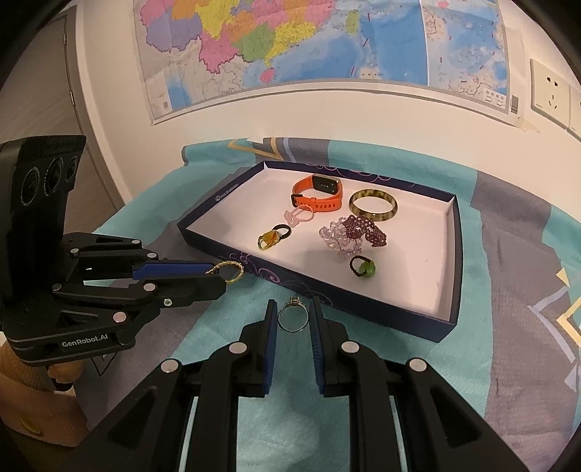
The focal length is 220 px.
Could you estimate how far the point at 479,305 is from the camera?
14.5cm

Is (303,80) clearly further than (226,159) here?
No

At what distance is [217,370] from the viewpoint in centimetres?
6.6

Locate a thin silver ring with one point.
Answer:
[294,301]

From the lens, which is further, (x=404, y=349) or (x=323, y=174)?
(x=323, y=174)

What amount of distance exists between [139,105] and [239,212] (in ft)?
2.327

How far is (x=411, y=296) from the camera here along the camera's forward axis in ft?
0.557

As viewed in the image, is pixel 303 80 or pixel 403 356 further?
pixel 303 80

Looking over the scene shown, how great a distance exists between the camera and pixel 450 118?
22.2 centimetres

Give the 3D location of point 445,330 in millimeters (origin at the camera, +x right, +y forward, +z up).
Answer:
(107, 121, -55)

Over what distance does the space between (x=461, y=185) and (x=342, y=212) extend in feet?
0.679

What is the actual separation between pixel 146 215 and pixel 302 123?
33.7cm

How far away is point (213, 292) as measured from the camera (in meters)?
0.135

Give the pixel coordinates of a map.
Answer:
(327, 43)

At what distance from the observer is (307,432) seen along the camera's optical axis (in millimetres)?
109

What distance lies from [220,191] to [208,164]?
266mm

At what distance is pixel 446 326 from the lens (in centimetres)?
11.8

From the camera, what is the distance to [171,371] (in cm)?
6.2

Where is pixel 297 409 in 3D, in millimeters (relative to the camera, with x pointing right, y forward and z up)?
(4, 122, -106)
